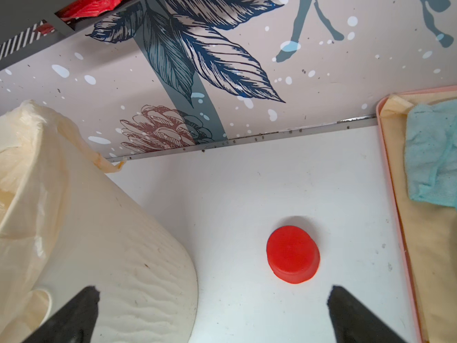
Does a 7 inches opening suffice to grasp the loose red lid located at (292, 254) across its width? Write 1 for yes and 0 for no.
1
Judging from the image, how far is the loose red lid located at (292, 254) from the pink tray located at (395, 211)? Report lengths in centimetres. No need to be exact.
15 centimetres
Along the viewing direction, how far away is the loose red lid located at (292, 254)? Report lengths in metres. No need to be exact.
0.32 metres
